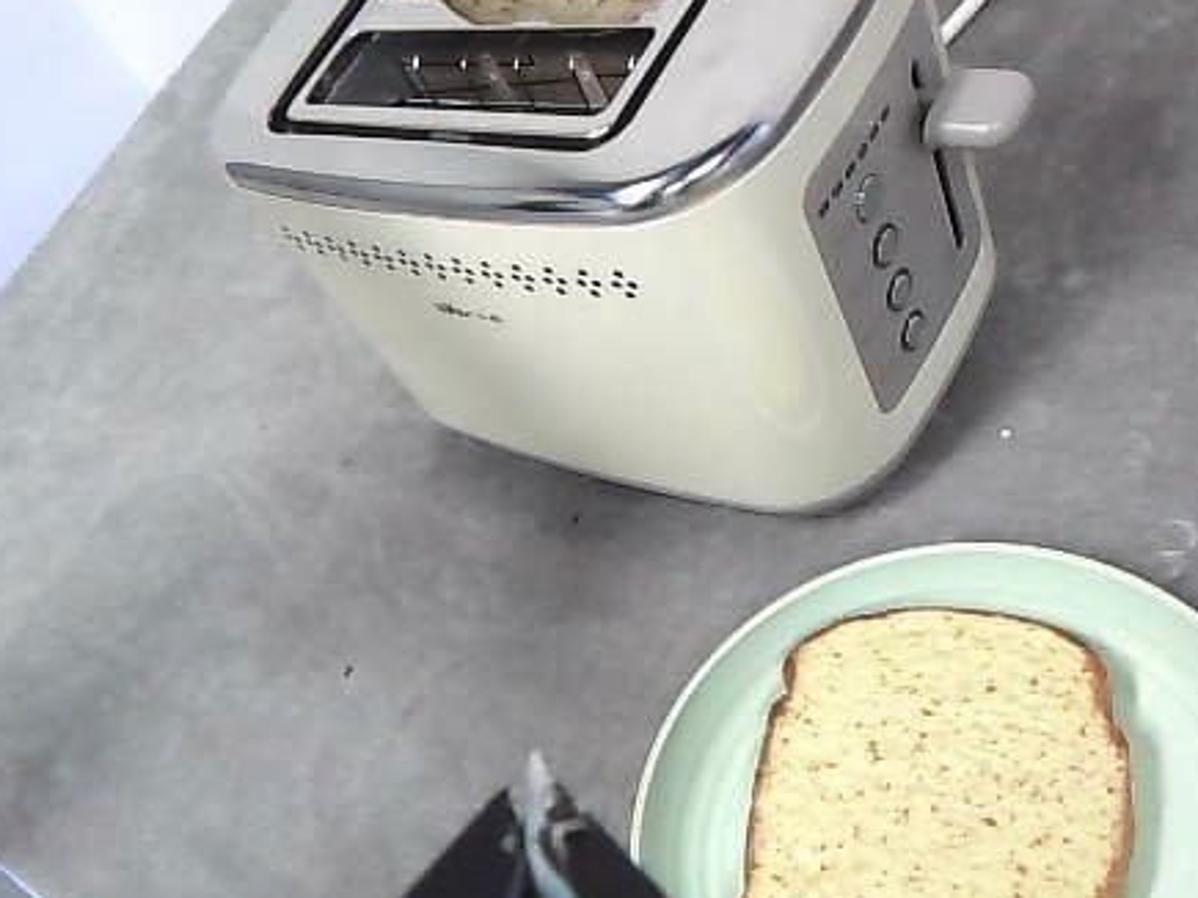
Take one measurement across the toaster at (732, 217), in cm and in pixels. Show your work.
Physical span ≈ 26.2 cm
Endpoints: (271, 217), (984, 217)
Span in pixels = 984 − 271 = 713 px
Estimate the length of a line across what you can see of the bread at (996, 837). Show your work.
Physical span ≈ 11.1 cm
Endpoints: (750, 830), (1130, 841)
Span in pixels = √((1130 − 750)² + (841 − 830)²) = 380 px
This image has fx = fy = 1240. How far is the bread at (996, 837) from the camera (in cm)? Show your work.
Distance = focal length × physical span ÷ span in pixels = 1240 × 11.1 ÷ 380 = 36.2 cm
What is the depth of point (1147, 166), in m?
0.508
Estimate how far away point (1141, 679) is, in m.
0.392
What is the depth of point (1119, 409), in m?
0.456
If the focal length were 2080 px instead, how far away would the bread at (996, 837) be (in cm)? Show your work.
Distance = focal length × physical span ÷ span in pixels = 2080 × 11.1 ÷ 380 = 60.8 cm
